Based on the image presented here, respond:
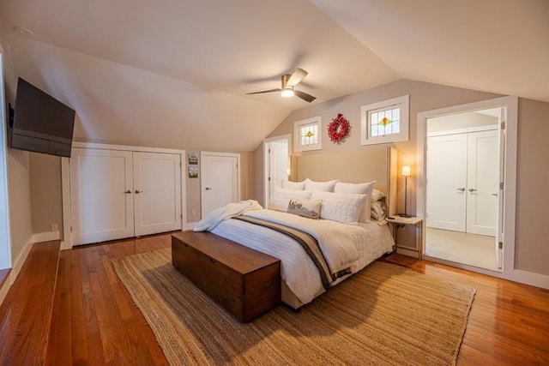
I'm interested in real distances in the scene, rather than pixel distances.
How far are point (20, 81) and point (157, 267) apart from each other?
2424 mm

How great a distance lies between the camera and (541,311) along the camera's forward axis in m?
2.12

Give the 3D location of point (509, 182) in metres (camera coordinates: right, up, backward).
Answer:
(2.75, 0.01, -2.71)

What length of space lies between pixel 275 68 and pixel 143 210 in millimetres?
3749

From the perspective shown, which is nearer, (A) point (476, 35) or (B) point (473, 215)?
(A) point (476, 35)

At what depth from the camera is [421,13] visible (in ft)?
5.37

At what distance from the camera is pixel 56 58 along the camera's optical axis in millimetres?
2789

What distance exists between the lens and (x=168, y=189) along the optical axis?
4980 millimetres

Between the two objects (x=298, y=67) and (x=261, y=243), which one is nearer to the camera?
(x=261, y=243)

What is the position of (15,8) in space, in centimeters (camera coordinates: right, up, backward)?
(-230, 155, -206)

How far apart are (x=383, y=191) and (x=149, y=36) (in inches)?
143

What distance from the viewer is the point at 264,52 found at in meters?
2.77

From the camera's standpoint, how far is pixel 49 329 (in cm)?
158

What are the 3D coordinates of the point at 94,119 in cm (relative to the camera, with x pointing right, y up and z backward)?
(-290, 102, -374)

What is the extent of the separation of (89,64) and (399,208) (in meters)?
4.82

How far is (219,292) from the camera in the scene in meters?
2.17

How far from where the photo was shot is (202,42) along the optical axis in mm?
2586

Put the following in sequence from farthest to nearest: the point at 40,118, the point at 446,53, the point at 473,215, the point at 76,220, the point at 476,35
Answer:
the point at 473,215, the point at 76,220, the point at 40,118, the point at 446,53, the point at 476,35

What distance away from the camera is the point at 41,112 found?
8.34ft

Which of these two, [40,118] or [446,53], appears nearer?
[446,53]

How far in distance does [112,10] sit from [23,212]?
2.69 m

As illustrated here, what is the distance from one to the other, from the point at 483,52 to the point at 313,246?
83.3 inches

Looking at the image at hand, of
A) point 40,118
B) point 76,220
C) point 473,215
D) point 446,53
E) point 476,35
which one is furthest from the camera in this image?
point 473,215
